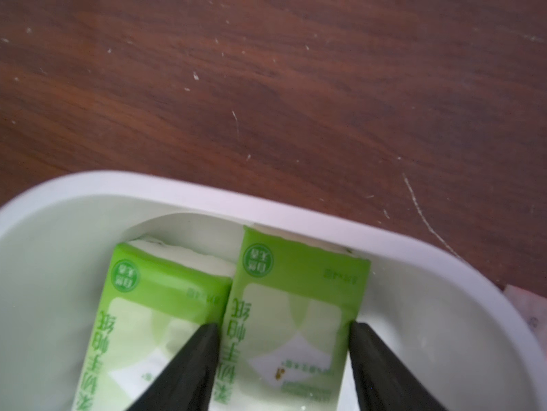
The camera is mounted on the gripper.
Prompt: Is the surface at column 311, row 341 further back in the scene than the surface at column 430, row 137?
Response: No.

Prompt: Is the surface at column 126, row 165 further back in the scene than the held green packet @ column 294, row 313?
Response: Yes.

Prompt: Is the surface at column 192, row 381 further back in the scene than the surface at column 103, row 98?
Response: No.

